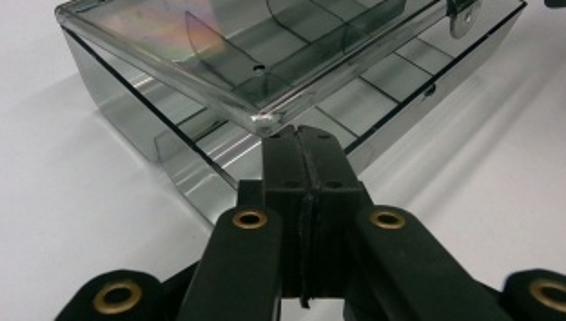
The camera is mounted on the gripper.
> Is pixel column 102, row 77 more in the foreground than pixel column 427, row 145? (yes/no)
Yes.
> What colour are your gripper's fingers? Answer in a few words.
Black.
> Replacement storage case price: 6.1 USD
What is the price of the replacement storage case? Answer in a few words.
6.1 USD.
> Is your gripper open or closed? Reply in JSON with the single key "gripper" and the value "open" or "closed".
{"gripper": "closed"}
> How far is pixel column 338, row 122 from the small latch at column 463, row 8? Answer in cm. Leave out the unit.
7.4
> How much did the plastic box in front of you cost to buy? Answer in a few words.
Can't tell from the photo.
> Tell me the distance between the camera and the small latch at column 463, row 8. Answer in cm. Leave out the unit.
17.7
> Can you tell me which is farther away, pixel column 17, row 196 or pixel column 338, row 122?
pixel column 338, row 122
